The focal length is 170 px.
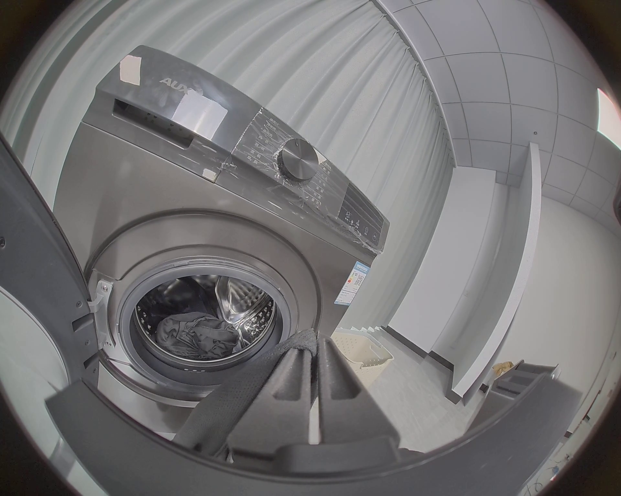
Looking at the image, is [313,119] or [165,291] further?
[313,119]

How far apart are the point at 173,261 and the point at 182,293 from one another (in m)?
0.382

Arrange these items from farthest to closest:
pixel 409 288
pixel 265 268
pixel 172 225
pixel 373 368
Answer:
1. pixel 409 288
2. pixel 373 368
3. pixel 265 268
4. pixel 172 225

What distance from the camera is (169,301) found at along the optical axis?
0.437 m

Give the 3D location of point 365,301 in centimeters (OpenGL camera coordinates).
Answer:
(55.4, -53.2, -156.7)

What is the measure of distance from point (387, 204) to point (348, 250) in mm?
1161

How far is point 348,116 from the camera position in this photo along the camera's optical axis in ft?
2.777

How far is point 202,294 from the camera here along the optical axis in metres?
0.476

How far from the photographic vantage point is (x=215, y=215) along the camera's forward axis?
0.195 metres

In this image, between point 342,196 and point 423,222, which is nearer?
point 342,196

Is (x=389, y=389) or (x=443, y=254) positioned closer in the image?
(x=389, y=389)

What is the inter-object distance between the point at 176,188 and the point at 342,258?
0.965 feet

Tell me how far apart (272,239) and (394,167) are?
1.361m

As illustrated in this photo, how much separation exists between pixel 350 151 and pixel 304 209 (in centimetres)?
90.9

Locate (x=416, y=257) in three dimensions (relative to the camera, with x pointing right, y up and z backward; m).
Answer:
(1.421, -0.135, -1.990)

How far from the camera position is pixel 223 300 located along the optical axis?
1.691ft

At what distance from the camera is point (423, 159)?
1.445 m

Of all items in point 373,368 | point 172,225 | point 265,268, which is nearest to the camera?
point 172,225

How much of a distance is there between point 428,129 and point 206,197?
2268mm

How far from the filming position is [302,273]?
11.77 inches

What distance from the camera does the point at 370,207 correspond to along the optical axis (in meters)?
0.341

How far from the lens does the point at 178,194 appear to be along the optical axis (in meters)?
0.158

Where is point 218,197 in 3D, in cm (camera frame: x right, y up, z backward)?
(-11.0, 6.1, -18.4)
